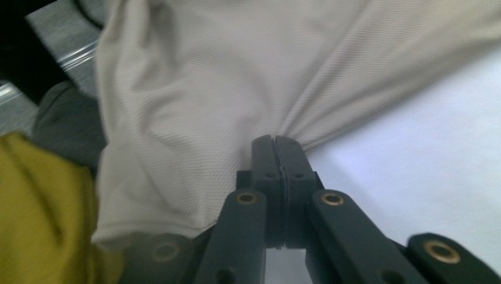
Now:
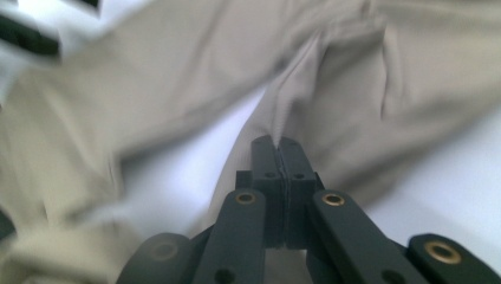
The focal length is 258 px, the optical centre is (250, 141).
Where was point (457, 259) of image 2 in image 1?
on the gripper
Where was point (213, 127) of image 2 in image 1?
[425, 121]
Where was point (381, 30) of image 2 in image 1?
out of view
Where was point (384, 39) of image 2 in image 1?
out of view
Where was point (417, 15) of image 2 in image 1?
out of view
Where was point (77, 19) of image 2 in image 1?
out of view
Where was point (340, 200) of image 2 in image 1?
on the gripper
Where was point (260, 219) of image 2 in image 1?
on the gripper
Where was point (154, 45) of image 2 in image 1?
out of view
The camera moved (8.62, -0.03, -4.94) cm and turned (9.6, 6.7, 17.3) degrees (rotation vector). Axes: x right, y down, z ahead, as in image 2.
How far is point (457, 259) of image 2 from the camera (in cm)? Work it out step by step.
Same point in image 1: it moves with the camera, so can't triangulate
Estimated depth ≈ 5.0 cm
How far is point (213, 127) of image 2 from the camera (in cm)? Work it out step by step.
Same point in image 1: (425, 121)
Lens distortion: small
With the camera's turn undone = (425, 121) rotated by (-9.6, -6.7, -17.3) degrees = (376, 121)
Disparity in x = 376 - 213 = 163 px
Pixels from centre = 376 - 250 = 126 px
Depth = (focal length · move right - pixels from centre · move ahead) / disparity = (258 · 8.62 - 126 · (-4.94)) / 163 = (2223.96 - (-622.44)) / 163 = 2846.4 / 163 = 17.5 cm
